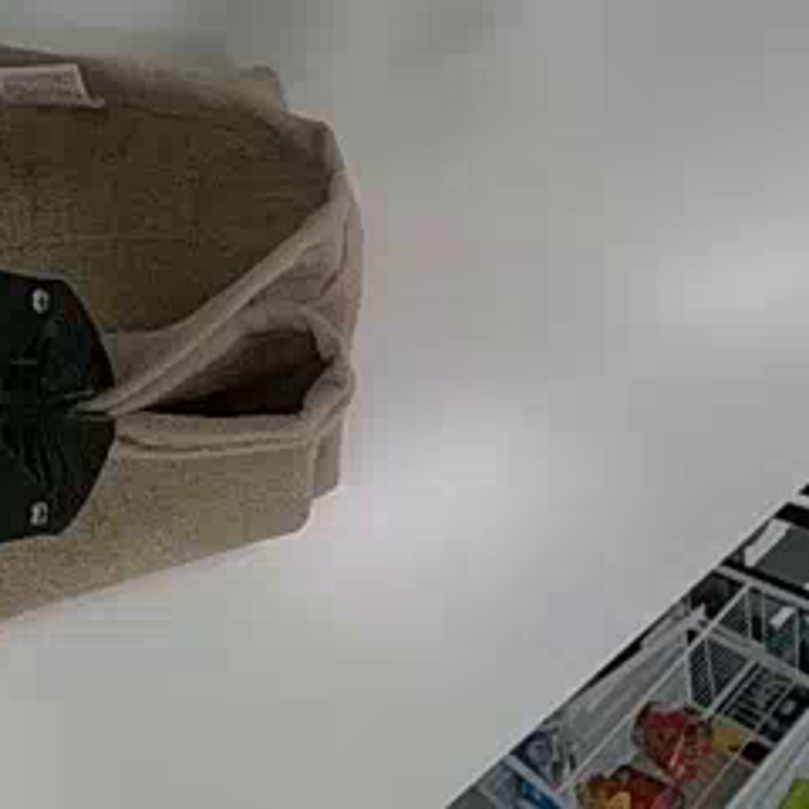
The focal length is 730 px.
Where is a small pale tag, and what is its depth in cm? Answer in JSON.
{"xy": [45, 85], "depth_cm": 24.4}
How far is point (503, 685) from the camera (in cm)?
51.1
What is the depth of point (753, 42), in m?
0.52
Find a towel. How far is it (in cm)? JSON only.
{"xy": [150, 190], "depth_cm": 28.0}
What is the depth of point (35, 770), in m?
0.33
